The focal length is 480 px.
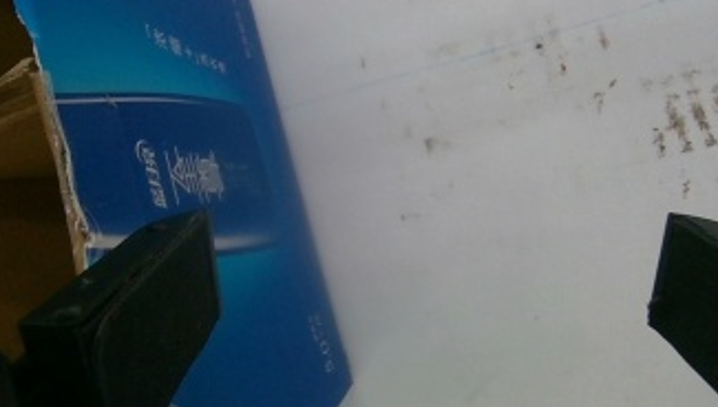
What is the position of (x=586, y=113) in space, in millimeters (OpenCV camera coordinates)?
(119, -47, 243)

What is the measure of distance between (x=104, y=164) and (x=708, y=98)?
0.873 ft

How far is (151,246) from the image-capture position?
8.1 cm

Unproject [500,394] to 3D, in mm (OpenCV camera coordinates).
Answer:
(79, 107, 264)

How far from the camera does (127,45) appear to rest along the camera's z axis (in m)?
0.15

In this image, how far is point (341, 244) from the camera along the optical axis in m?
0.28

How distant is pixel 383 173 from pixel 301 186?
49mm

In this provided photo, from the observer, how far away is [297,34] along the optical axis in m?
0.28

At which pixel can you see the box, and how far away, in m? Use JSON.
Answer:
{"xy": [182, 153], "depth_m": 0.170}

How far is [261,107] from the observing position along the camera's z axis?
253 mm

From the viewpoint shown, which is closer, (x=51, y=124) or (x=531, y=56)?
(x=51, y=124)

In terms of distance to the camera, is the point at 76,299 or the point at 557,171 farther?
the point at 557,171

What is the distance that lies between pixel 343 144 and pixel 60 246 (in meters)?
0.15

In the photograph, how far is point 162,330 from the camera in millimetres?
78

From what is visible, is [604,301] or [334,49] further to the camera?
[334,49]

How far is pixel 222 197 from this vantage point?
0.623 feet

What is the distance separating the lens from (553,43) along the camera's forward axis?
244 mm

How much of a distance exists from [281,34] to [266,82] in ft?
0.10
